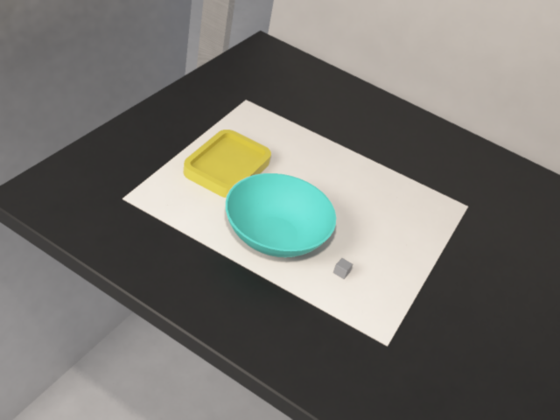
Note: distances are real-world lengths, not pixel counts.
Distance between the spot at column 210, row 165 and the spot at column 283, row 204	0.127 meters
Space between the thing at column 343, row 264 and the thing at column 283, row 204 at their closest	0.032 meters
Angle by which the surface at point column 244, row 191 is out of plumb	28°
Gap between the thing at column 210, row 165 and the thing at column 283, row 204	0.024 meters
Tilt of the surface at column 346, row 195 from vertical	90°
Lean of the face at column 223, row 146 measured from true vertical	89°
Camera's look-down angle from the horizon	42°
